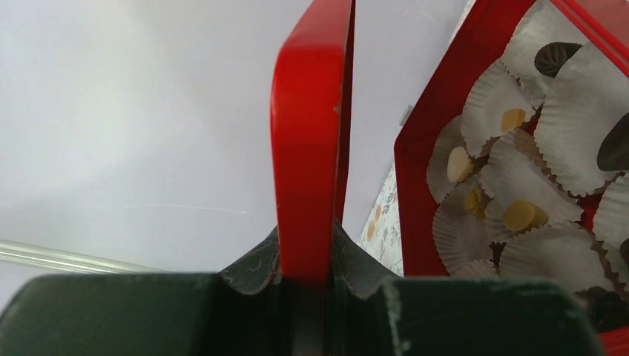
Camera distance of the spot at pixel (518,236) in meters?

0.207 metres.

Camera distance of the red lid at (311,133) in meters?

0.059 metres.

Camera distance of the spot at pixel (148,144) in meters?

0.533 metres.

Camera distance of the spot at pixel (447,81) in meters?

0.304 metres.

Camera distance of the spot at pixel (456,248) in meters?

0.281 metres.

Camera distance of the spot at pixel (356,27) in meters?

0.434 metres.

